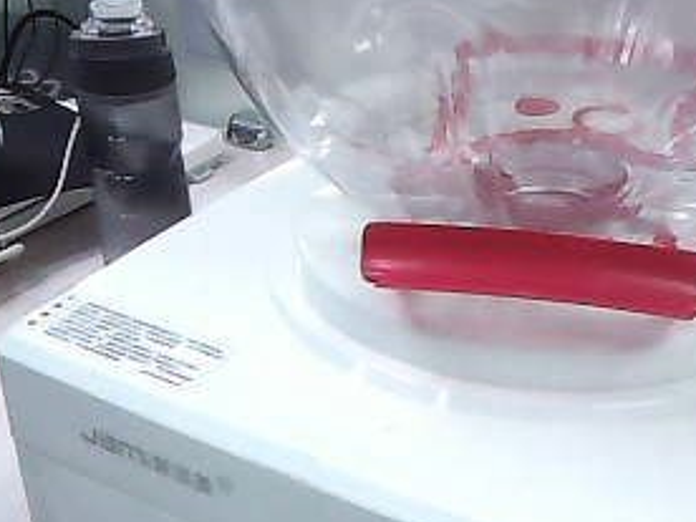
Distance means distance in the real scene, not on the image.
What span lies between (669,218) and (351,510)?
0.133 meters

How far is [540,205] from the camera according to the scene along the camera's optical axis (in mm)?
347

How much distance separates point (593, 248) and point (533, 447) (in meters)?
0.064

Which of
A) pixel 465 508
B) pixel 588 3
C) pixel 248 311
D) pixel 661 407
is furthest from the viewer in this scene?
pixel 248 311

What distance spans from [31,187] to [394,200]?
573 mm

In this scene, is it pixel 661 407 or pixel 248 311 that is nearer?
pixel 661 407

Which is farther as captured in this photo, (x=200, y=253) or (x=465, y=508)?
(x=200, y=253)

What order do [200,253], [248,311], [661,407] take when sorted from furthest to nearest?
[200,253] > [248,311] > [661,407]

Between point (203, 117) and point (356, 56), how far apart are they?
0.840 m

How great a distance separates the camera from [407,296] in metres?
0.385

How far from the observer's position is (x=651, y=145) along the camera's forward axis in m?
0.328

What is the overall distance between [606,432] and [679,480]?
0.030 m

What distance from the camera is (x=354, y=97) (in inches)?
13.36

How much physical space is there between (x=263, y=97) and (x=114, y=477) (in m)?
0.145

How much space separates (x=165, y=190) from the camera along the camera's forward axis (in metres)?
0.851

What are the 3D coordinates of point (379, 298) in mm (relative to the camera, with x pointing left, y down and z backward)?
(-11, 13, -392)

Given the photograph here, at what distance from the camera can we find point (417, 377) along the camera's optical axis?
0.381 m

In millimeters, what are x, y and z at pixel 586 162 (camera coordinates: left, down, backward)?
(-69, -28, -333)

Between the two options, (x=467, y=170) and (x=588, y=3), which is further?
(x=467, y=170)

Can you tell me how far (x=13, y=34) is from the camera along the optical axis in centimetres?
115.1

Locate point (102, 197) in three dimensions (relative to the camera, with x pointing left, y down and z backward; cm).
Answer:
(18.0, -4.5, -85.7)

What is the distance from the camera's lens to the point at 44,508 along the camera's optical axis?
44.3 cm

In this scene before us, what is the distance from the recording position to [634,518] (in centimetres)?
31.9
